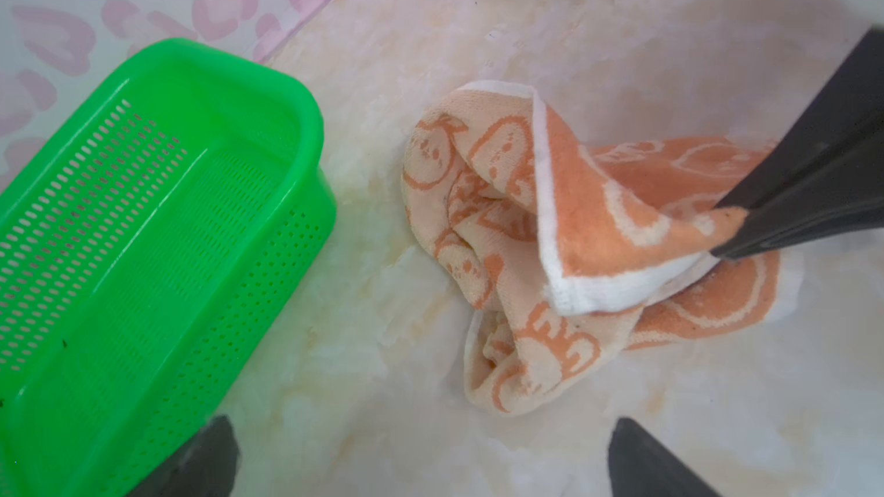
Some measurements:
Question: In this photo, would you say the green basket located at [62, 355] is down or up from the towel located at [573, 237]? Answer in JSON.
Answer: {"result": "down"}

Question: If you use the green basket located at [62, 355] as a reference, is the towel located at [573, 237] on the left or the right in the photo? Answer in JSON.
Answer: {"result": "right"}

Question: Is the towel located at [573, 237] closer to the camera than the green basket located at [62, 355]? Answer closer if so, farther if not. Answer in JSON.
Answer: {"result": "closer"}

